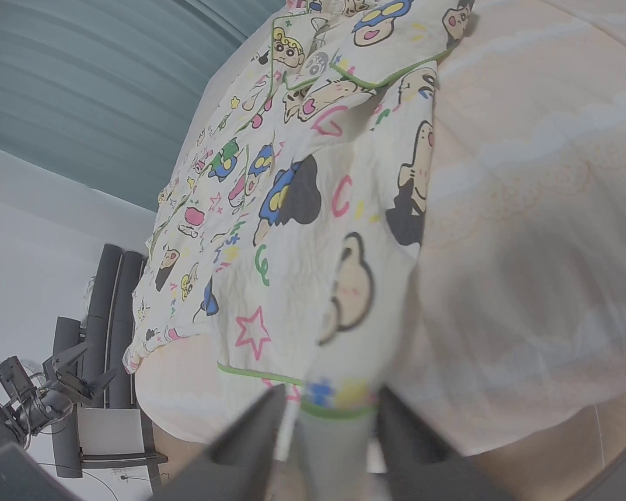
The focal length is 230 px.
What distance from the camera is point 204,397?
14.3cm

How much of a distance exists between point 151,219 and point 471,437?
2.42 metres

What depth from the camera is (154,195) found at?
178.3 centimetres

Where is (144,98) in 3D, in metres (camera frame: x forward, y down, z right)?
(1.128, -1.020, -1.113)

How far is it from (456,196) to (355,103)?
2.98 inches

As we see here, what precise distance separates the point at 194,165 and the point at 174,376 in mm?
367

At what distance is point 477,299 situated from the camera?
0.217ft

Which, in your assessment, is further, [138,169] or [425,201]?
[138,169]

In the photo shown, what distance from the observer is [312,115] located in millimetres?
122

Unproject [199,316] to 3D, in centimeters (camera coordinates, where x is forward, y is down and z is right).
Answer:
(17.0, 5.3, -9.4)

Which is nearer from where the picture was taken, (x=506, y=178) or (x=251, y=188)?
(x=506, y=178)

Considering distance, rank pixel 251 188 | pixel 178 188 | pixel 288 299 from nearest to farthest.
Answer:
1. pixel 288 299
2. pixel 251 188
3. pixel 178 188

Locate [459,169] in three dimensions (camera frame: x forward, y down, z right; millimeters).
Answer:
(84, -36, 62)

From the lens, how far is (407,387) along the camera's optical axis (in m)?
0.07

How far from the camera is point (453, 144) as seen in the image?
89mm

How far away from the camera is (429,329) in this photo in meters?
0.07

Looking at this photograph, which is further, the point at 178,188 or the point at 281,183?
the point at 178,188

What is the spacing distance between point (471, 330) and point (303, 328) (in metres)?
0.07

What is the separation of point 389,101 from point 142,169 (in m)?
2.10

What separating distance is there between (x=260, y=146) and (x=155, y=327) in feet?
0.78

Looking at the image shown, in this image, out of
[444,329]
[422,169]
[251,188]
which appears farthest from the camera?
[251,188]

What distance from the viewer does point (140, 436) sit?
109.8 cm

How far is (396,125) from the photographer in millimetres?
102
